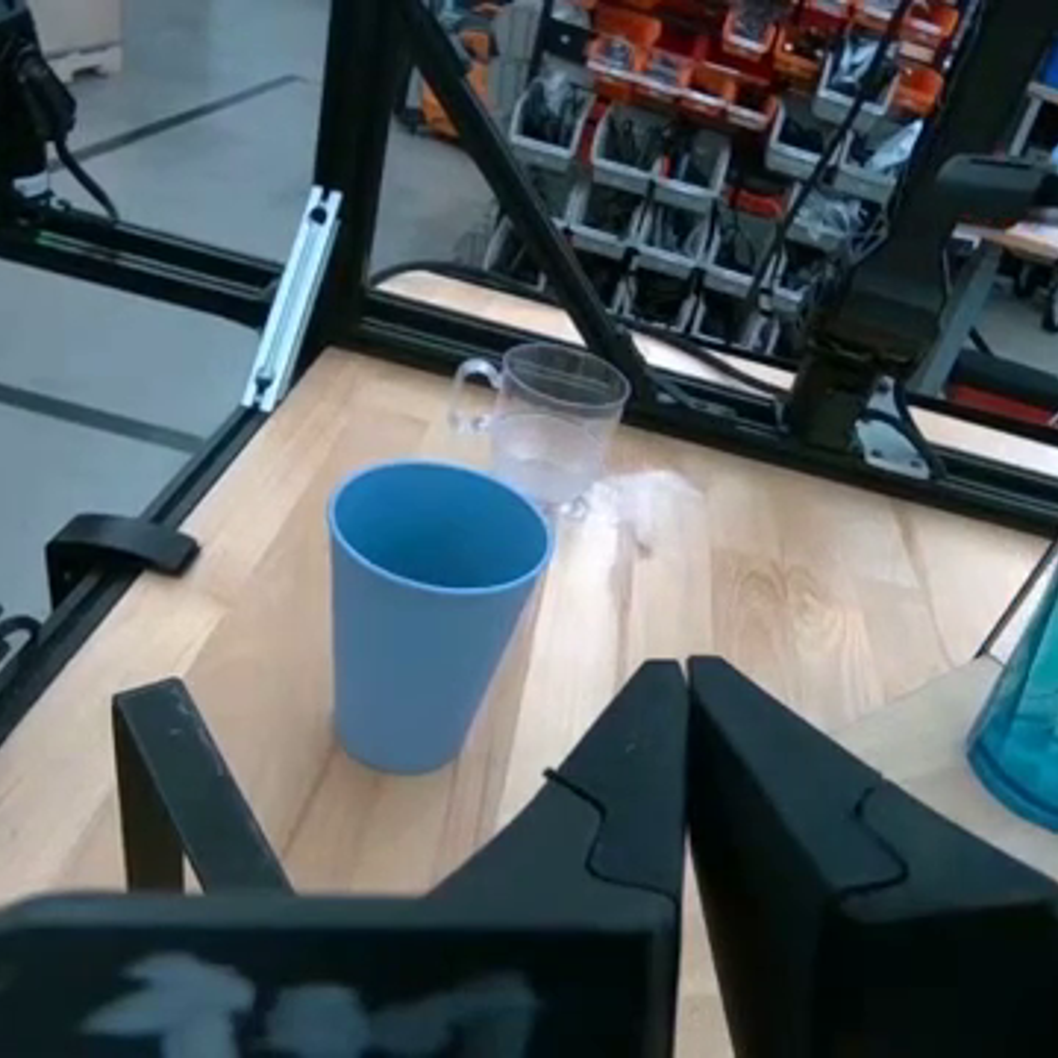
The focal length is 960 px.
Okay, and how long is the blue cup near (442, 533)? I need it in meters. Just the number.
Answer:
0.119
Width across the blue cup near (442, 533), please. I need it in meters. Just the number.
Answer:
0.067
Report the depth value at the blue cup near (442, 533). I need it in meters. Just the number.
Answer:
0.385
